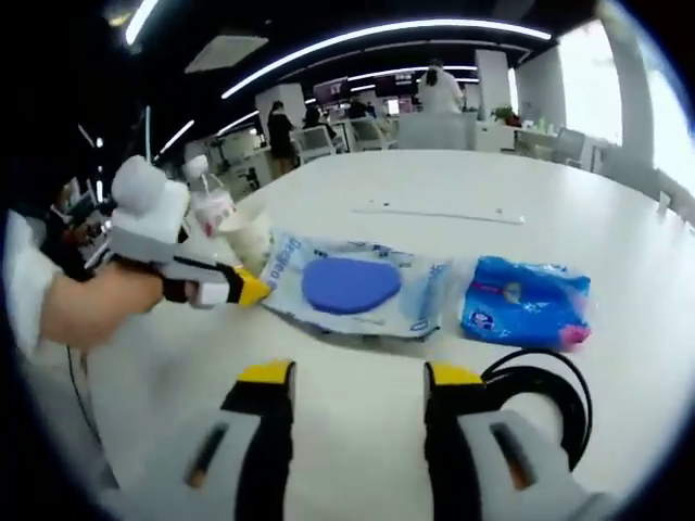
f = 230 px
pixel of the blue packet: (526, 305)
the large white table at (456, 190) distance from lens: 16.0 inches
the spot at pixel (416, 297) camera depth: 7.7 inches
